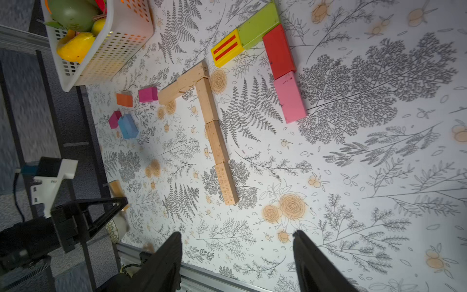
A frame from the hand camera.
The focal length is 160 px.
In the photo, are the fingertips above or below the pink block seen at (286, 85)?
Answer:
below
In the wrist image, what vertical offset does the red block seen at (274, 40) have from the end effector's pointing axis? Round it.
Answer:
4 in up
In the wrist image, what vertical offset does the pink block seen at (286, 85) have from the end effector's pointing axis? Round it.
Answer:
2 in up
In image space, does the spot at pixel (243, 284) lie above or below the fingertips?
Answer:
below
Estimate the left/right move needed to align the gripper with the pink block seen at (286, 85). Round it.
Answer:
3 in right
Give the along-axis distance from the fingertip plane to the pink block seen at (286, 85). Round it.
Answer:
approx. 7 in
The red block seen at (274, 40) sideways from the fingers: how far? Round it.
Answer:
2 in right
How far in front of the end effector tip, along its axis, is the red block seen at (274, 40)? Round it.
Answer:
approx. 8 in
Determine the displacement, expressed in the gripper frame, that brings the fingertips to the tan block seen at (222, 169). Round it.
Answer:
1 in left, then 3 in down, then 8 in forward
